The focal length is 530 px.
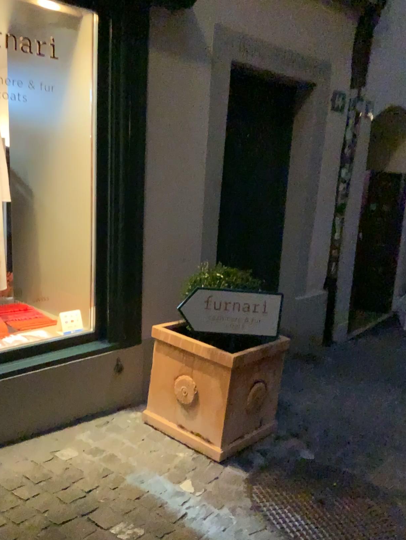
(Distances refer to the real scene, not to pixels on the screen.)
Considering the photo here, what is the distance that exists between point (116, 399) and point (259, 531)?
1263mm

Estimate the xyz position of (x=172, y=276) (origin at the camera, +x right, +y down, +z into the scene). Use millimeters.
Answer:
(-201, 45, 3432)

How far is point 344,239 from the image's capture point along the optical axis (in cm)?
491

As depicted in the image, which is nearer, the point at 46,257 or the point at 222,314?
the point at 222,314

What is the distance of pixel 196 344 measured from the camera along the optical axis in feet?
8.78

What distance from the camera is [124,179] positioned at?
2.94m

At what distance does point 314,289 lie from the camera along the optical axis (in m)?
4.78

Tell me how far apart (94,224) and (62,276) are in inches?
33.4

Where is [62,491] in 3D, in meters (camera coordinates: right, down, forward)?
(-0.60, 0.94, 2.23)

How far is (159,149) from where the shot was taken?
3122mm

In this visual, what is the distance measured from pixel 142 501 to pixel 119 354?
1.03 m

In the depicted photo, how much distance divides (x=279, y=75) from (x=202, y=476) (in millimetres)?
2842

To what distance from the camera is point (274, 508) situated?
2325 millimetres

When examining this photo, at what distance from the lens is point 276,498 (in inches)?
94.7

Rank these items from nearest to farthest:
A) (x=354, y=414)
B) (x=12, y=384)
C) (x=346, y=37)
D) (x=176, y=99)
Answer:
(x=12, y=384) → (x=176, y=99) → (x=354, y=414) → (x=346, y=37)

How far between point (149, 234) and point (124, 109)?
0.73 m

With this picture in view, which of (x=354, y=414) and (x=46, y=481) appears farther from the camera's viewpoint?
(x=354, y=414)

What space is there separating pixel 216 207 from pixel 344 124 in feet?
5.52

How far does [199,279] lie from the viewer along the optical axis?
2832mm

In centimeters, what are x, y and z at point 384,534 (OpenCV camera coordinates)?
(77, 112, 224)

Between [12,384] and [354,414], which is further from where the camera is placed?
[354,414]

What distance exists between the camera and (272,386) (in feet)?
9.44

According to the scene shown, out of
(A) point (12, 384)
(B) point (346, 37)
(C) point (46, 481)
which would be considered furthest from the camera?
(B) point (346, 37)
